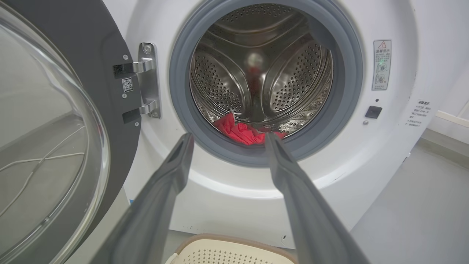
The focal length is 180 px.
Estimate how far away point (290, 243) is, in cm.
52.3
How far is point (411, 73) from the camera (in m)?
0.271
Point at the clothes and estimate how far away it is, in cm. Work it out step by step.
Location: (239, 132)
Edges: (234, 140), (244, 123)
Apparent size = sqrt((244 - 234)^2 + (140 - 123)^2) = 20 px
Physical size: about 5.1 cm
Depth = focal length * physical size / apparent size = 180 * 5.1 / 20 = 45.9 cm
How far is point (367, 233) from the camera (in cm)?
63.1
